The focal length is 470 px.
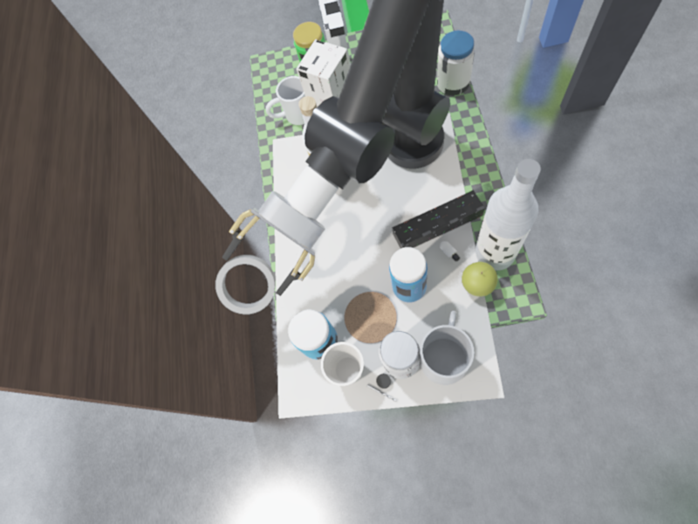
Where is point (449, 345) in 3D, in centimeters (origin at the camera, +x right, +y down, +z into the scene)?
(18.4, 15.2, 86.3)

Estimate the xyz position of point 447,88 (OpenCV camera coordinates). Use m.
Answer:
(0.216, -0.381, 1.041)

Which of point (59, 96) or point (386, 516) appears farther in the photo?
point (386, 516)

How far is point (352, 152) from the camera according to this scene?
0.71 metres

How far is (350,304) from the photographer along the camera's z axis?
3.007 ft

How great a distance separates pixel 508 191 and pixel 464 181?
0.946 ft

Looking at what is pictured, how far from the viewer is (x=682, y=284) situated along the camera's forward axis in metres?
1.73

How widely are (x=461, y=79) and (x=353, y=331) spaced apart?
1.908ft

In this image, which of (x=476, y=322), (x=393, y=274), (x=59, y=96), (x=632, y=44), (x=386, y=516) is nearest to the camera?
(x=393, y=274)

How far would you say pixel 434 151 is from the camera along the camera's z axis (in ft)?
3.21

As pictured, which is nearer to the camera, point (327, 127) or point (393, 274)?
point (327, 127)

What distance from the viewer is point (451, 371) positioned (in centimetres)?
84.6

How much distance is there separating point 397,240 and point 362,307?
0.15m

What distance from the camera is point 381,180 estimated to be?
1.01m

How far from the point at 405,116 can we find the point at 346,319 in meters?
0.40

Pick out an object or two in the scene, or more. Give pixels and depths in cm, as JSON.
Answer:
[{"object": "mug", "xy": [290, 107], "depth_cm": 103.8}, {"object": "jar", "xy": [408, 274], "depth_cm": 78.9}, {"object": "cup", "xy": [342, 364], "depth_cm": 87.7}]

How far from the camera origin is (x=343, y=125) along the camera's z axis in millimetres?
712

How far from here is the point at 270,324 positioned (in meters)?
1.89
